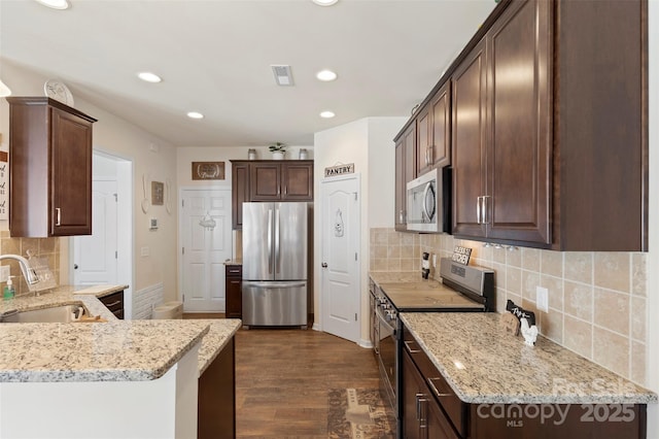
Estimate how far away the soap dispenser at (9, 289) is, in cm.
253.5
